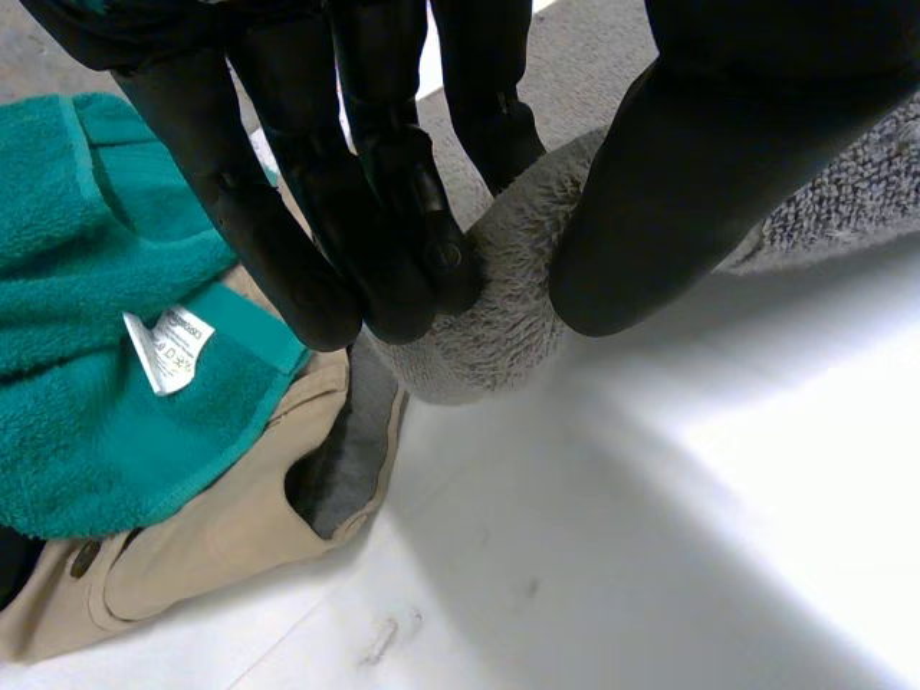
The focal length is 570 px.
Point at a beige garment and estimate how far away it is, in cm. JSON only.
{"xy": [217, 534], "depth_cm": 19.2}
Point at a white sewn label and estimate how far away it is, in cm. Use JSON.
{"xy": [167, 347], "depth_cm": 27.3}
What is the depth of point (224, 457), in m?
0.25
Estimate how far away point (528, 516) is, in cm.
18.4
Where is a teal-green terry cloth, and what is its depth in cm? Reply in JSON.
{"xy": [72, 361], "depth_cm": 26.2}
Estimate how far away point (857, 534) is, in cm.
14.8
